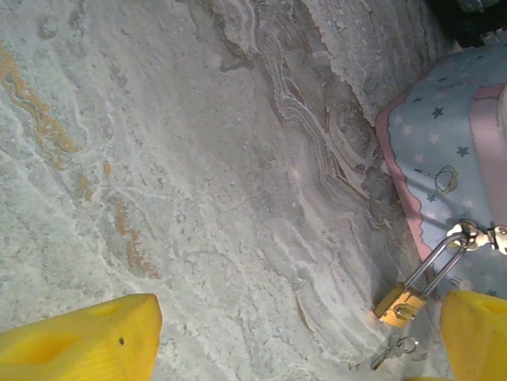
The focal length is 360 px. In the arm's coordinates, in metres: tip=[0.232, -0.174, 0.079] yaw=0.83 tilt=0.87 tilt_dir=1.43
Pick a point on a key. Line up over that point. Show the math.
Key: at (394, 351)
Spot straight below the gripper: (181, 266)
Offset right in the image ≈ 0.153 m
Offset up in the image ≈ -0.085 m
Image right, in the arm's axes = (cos(yaw), sin(yaw)) = (cos(0.83), sin(0.83)) = (0.675, 0.738)
Image up, in the arm's axes = (-sin(yaw), cos(yaw)) = (-0.738, 0.675)
Move = offset right × image right + offset up × image up = 0.153 × (0.675, 0.738) + (-0.085) × (-0.738, 0.675) = (0.166, 0.056) m
Goal = tip + move = (0.232, -0.174) + (0.166, 0.056) = (0.398, -0.118) m
Distance to move = √(0.166² + 0.056²) = 0.175 m
Already lined up (within 0.02 m)? 0.175 ≥ 0.02, so no
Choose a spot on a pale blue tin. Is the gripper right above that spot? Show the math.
Pale blue tin: at (505, 143)
Spot straight below the gripper: (181, 266)
Offset right in the image ≈ 0.130 m
Offset up in the image ≈ 0.053 m
Image right, in the arm's axes = (cos(yaw), sin(yaw)) = (cos(0.83), sin(0.83)) = (0.675, 0.738)
Image up, in the arm's axes = (-sin(yaw), cos(yaw)) = (-0.738, 0.675)
Move = offset right × image right + offset up × image up = 0.130 × (0.675, 0.738) + 0.053 × (-0.738, 0.675) = (0.049, 0.132) m
Goal = tip + move = (0.232, -0.174) + (0.049, 0.132) = (0.281, -0.042) m
Distance to move = √(0.049² + 0.132²) = 0.141 m
Lined up (within 0.02 m)? 0.141 ≥ 0.02, so no
